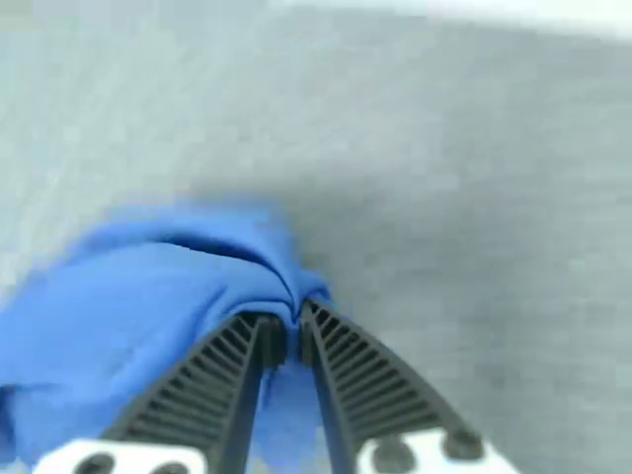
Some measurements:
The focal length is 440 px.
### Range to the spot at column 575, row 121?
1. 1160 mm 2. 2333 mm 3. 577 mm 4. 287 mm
4

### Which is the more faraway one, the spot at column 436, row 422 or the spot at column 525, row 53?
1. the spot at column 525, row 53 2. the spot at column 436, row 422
1

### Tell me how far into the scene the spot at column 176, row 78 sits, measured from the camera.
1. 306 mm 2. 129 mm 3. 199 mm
1

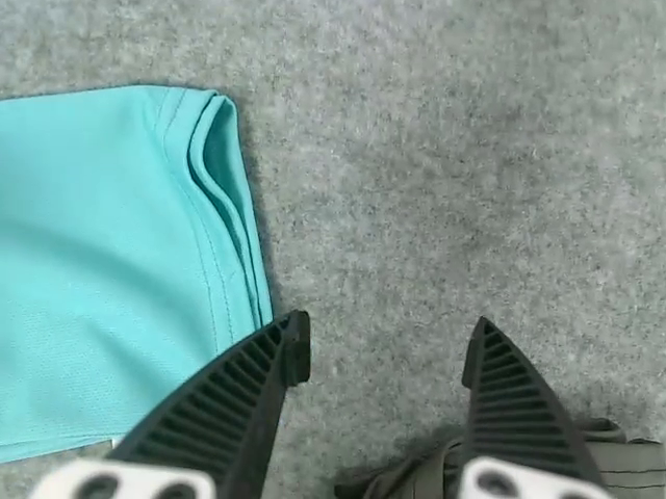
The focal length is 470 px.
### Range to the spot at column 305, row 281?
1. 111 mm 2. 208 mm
2

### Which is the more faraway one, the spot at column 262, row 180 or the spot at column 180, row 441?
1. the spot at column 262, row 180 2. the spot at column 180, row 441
1

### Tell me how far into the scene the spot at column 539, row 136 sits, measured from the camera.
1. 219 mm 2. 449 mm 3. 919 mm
1

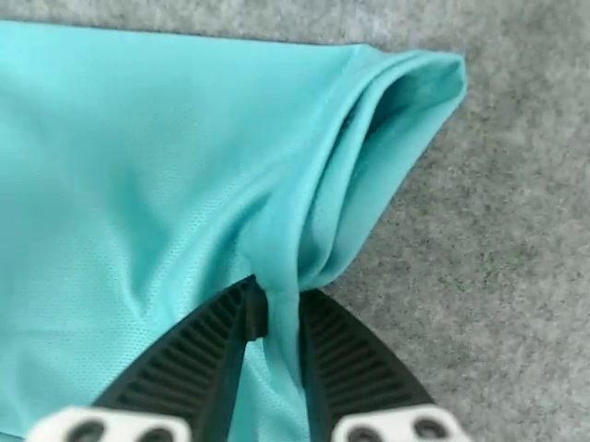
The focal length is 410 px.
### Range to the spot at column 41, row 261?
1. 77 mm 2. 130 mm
2

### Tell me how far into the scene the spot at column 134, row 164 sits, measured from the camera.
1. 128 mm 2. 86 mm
1

